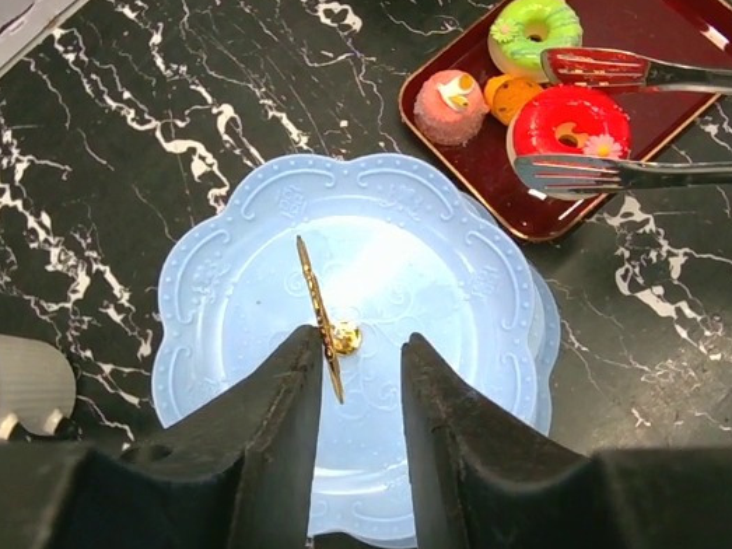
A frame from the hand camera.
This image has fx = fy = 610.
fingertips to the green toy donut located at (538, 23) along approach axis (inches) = 13.9
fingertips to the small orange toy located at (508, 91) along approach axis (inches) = 12.0
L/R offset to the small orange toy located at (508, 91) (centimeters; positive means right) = +10.6
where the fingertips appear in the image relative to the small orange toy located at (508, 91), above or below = below
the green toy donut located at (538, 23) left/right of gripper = right
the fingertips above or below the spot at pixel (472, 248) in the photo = below
